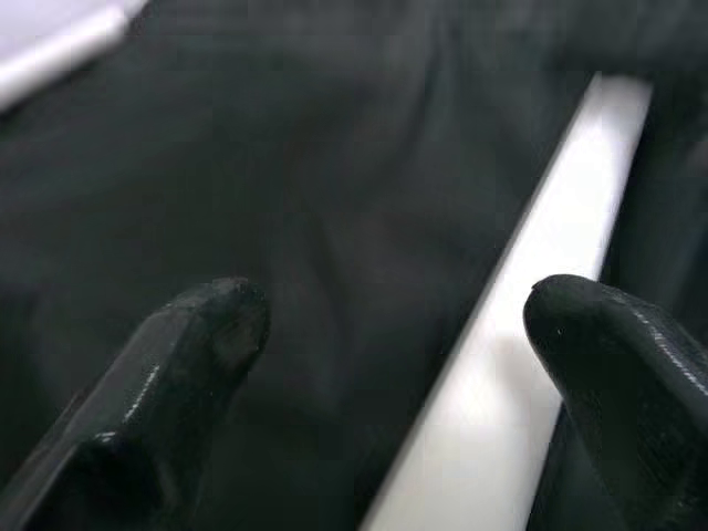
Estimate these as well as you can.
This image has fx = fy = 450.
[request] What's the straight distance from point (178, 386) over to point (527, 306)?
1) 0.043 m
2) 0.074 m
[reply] 2
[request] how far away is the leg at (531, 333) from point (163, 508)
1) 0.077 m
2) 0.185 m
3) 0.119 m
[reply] 1
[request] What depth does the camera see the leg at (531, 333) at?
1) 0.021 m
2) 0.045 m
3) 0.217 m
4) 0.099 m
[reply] 4
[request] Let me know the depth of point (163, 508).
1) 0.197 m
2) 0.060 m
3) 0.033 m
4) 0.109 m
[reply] 2
